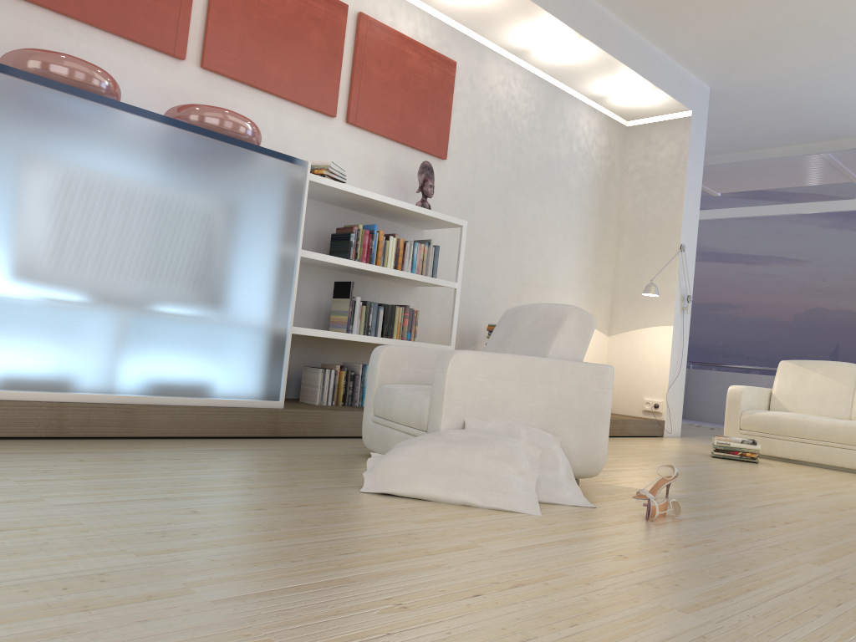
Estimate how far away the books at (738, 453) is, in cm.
565.6
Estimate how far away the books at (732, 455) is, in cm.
566.7
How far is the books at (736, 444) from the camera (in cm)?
566.9
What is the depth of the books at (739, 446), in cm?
566.7
